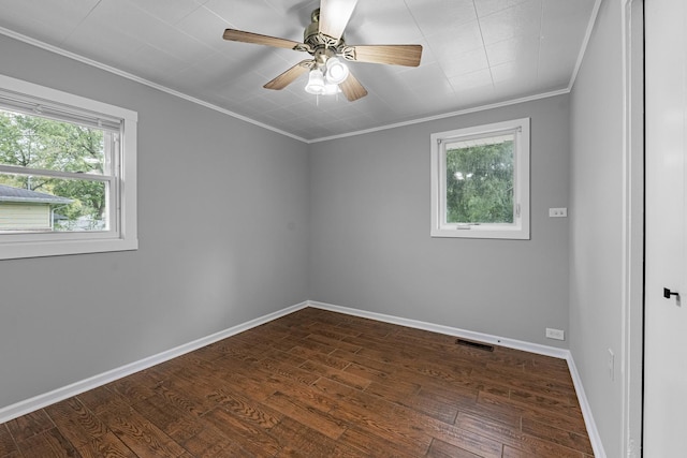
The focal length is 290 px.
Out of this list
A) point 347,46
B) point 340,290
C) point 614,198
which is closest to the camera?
point 614,198

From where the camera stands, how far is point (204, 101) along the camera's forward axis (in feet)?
9.80

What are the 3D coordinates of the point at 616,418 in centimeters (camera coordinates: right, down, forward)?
(123, 86, 132)

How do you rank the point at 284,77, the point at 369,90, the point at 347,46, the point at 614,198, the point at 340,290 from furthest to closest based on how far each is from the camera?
the point at 340,290 → the point at 369,90 → the point at 284,77 → the point at 347,46 → the point at 614,198

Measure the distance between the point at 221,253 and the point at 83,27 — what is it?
6.84ft

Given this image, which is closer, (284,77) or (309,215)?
(284,77)

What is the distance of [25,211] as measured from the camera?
2.03 m

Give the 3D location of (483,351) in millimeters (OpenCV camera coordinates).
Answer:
(1382, 1207, 2879)

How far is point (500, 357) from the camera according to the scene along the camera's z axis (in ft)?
9.00

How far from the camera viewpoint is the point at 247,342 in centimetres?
309

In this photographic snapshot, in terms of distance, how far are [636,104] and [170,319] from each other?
11.4ft

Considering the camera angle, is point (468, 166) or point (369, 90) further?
point (468, 166)

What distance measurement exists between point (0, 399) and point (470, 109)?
4468 mm

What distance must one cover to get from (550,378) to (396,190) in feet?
7.75

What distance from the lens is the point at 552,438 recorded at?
172cm

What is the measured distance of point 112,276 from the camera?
7.77ft

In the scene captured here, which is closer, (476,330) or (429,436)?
(429,436)

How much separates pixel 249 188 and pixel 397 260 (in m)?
2.02

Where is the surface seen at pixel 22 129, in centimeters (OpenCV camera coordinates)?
(-222, -69, 202)

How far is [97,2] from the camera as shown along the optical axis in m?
1.65

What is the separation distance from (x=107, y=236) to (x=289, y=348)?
189 cm

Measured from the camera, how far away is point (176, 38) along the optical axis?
1.97 meters

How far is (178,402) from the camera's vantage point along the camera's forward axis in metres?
2.06
